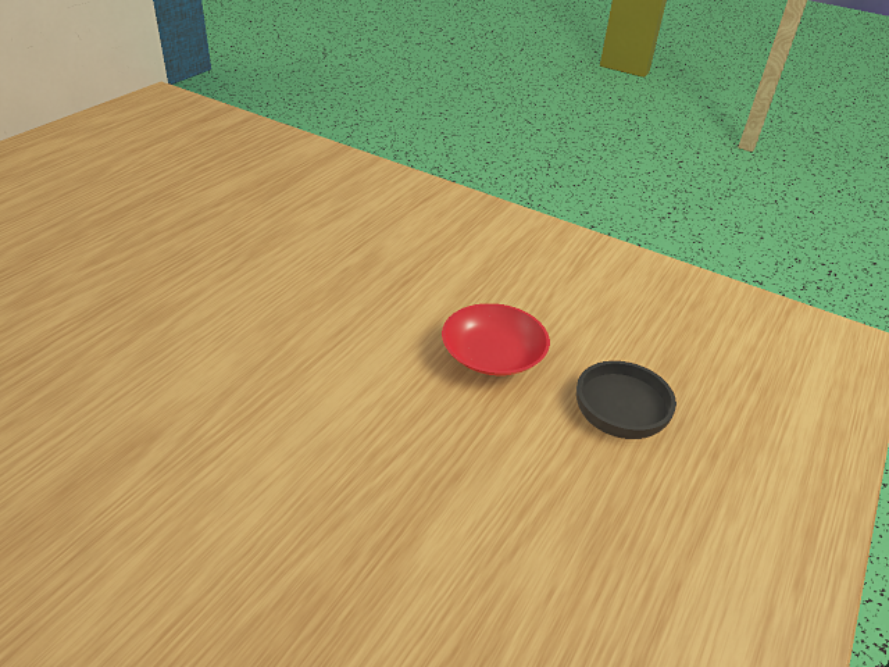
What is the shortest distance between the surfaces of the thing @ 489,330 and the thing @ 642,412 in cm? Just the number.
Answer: 3.4
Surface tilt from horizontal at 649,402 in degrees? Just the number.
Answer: 0
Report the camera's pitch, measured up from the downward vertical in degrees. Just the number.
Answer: 50
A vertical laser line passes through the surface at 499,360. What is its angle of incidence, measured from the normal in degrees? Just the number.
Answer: 0
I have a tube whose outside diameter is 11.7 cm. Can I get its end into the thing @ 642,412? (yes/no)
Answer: No
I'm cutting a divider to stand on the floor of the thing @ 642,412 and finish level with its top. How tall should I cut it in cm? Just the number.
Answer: 1.1
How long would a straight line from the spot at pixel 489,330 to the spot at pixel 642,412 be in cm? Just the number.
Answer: 16.0
